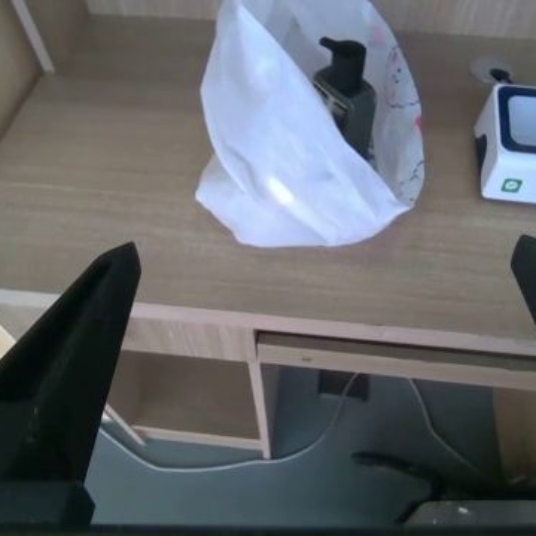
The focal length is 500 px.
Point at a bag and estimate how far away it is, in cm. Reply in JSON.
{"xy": [294, 191], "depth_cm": 43.1}
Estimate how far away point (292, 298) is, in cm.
44.1
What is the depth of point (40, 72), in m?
0.633
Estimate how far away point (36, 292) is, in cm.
44.5
